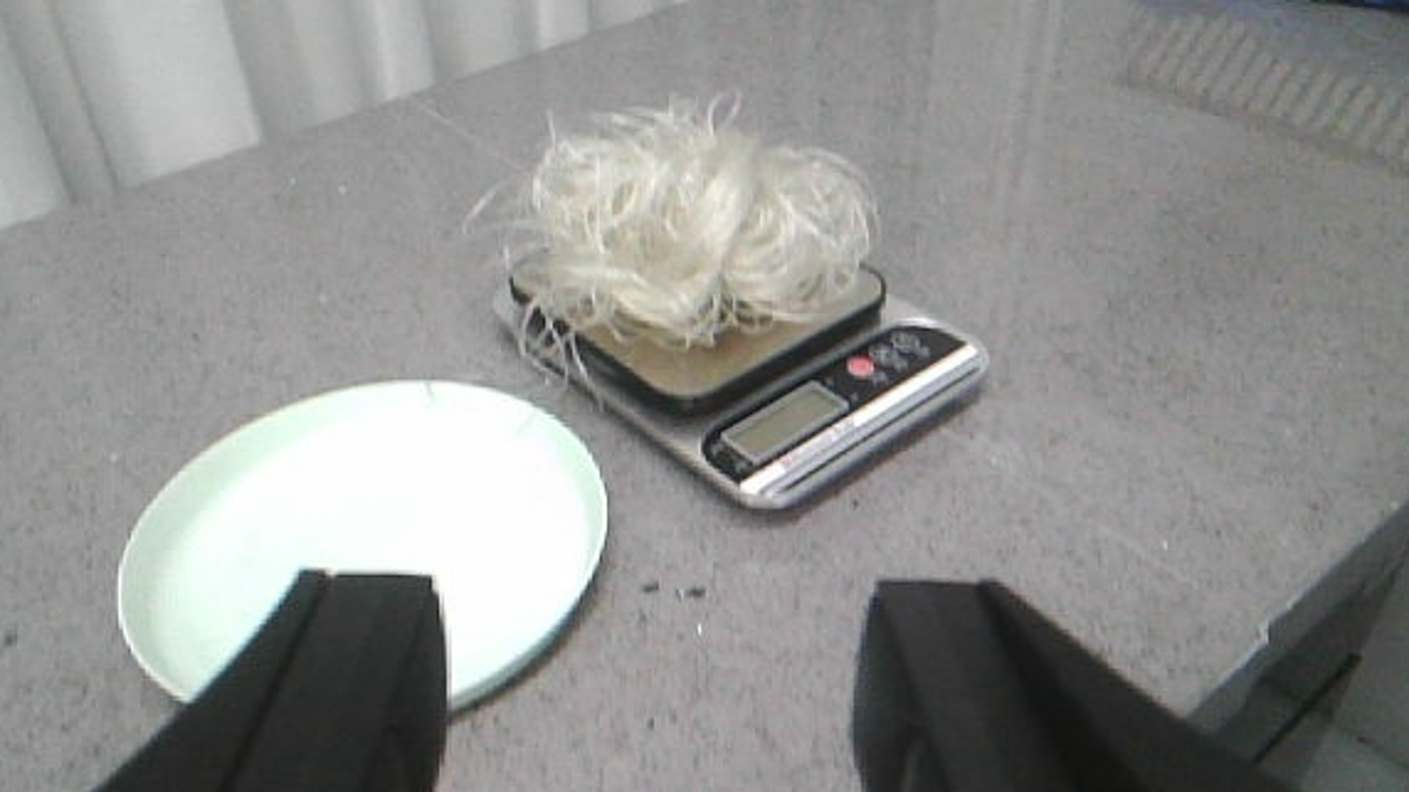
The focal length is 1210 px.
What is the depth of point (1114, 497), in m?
0.49
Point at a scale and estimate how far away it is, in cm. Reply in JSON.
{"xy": [771, 413], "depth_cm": 50.7}
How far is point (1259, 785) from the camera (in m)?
0.08
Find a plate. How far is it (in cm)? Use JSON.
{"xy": [452, 482], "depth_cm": 50.3}
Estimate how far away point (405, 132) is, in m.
0.80
